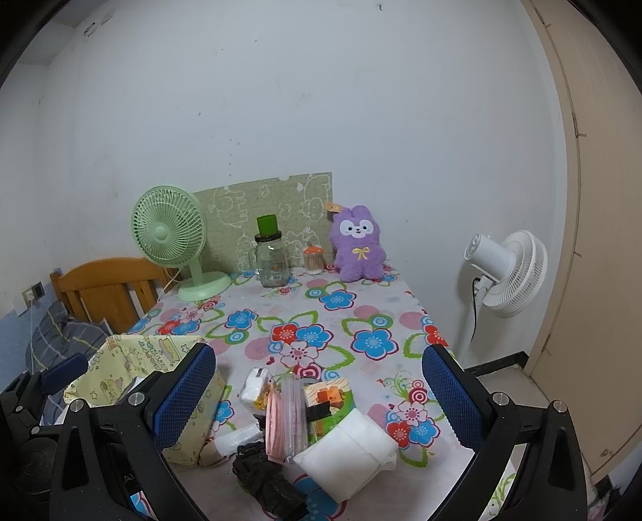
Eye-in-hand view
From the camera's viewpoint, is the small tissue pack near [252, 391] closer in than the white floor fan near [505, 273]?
yes

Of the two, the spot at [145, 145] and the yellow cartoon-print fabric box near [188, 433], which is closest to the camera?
the yellow cartoon-print fabric box near [188, 433]

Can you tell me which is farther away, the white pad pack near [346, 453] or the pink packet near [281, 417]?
the pink packet

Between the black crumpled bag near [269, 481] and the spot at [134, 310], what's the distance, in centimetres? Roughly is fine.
101 cm

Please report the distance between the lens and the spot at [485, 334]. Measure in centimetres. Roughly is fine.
93 cm

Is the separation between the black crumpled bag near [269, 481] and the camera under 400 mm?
yes

